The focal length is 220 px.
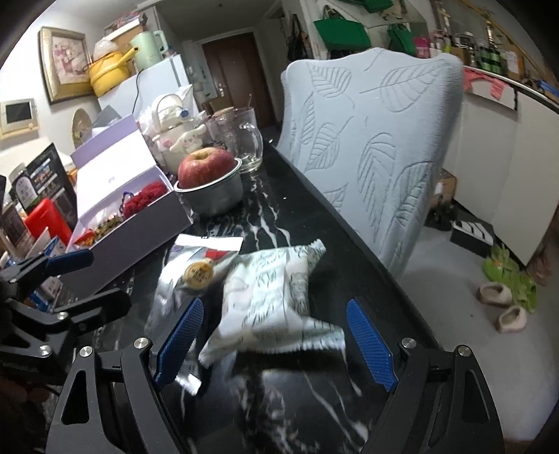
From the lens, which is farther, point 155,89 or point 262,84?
point 262,84

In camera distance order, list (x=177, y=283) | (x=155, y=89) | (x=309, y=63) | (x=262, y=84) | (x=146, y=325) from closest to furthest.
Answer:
1. (x=177, y=283)
2. (x=146, y=325)
3. (x=309, y=63)
4. (x=155, y=89)
5. (x=262, y=84)

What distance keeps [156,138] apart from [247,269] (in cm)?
41.7

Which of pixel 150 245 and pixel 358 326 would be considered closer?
pixel 358 326

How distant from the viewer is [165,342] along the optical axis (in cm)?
7.2

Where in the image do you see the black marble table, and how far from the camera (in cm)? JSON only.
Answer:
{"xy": [314, 402], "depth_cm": 10.6}

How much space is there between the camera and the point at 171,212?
0.856 feet

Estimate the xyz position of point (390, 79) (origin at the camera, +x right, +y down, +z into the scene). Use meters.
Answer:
(0.186, -0.258, 0.240)

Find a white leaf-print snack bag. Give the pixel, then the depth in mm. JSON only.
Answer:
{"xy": [276, 293], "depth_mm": 115}

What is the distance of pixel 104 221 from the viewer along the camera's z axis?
286 millimetres

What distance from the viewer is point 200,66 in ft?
8.692

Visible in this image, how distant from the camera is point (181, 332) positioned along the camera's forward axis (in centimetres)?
8.5

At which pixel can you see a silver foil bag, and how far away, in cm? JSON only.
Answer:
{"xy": [190, 271], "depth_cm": 13.8}

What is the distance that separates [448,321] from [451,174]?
0.999m

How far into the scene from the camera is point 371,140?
30.2 cm

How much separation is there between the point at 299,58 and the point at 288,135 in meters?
1.838

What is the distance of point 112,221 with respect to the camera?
287mm

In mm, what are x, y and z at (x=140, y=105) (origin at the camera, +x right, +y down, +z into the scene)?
(-703, -694, 802)

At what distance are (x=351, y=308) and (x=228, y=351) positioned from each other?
0.077 m

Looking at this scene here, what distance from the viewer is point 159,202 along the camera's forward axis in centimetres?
24.5
